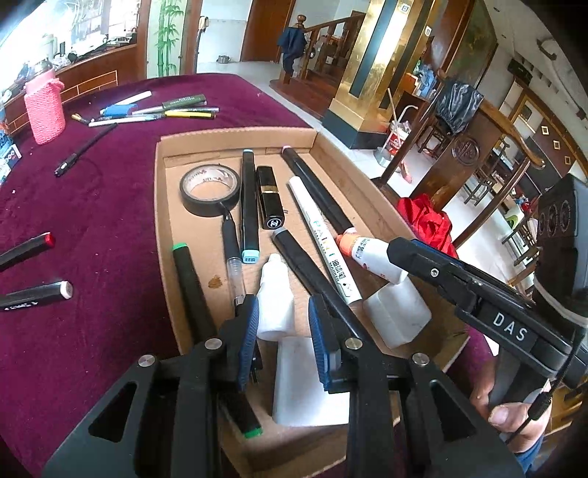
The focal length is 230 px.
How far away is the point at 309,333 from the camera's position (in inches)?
6.17

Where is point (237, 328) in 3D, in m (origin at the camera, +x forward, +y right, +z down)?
(0.091, -0.019, 0.037)

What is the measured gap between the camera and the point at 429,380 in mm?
51

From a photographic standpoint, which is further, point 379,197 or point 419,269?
point 379,197

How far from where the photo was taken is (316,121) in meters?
2.170

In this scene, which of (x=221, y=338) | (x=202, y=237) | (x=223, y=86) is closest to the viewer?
(x=221, y=338)

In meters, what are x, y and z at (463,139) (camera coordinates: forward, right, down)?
(0.494, 0.577, -0.327)

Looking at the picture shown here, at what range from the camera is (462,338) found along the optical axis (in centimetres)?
13.9

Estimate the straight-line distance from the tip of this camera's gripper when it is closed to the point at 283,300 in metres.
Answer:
0.013

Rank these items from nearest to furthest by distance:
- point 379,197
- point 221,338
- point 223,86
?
point 221,338
point 379,197
point 223,86

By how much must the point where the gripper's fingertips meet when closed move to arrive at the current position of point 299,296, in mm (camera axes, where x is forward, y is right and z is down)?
(40, 14, 7)

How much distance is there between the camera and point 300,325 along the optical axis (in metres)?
0.158

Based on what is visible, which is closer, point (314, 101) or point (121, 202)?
point (121, 202)

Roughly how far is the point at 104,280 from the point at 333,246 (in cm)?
19.9

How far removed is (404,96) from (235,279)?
2.326 metres

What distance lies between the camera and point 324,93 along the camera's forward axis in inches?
94.01

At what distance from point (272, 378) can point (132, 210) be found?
195 mm

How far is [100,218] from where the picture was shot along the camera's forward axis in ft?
0.570

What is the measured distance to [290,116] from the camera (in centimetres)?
37.5

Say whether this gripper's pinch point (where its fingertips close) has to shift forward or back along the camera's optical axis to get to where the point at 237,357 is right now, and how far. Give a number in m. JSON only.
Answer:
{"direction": "back", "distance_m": 0.055}

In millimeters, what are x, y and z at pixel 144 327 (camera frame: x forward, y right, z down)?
(134, -100, 62)

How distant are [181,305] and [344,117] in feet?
7.307

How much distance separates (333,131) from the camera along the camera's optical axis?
2044 mm

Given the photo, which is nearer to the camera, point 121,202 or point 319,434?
point 319,434

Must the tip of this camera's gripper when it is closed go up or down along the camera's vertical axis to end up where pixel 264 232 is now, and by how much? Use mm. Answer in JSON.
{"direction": "up", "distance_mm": 43}

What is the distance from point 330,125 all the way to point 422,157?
1404mm

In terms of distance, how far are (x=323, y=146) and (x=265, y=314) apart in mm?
230
